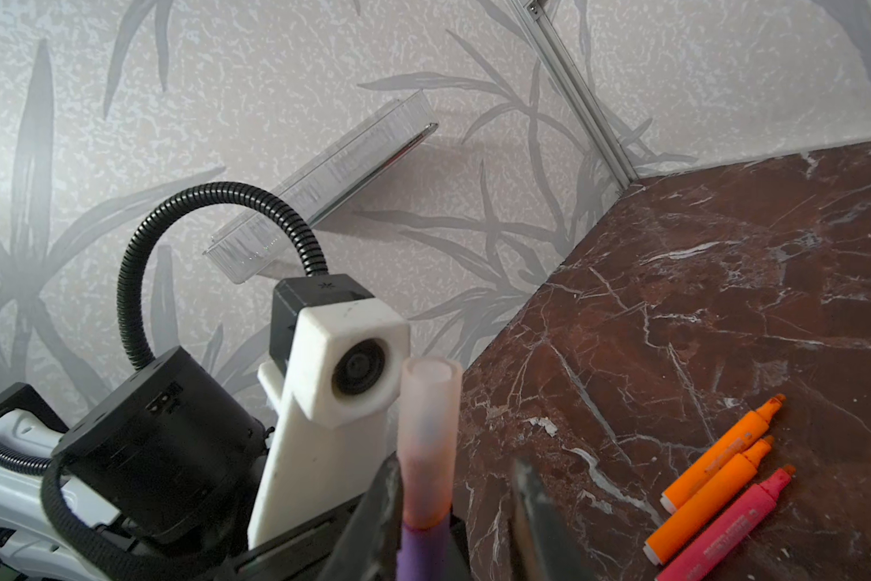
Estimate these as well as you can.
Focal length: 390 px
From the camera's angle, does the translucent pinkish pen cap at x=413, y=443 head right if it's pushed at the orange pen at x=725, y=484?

yes

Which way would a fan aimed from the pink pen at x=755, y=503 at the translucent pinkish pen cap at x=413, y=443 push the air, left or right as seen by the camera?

left

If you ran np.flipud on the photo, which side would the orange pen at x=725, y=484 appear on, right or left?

right

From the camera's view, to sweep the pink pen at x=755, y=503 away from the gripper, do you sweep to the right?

yes

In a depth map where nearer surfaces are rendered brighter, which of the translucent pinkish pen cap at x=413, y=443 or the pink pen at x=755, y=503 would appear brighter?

the translucent pinkish pen cap

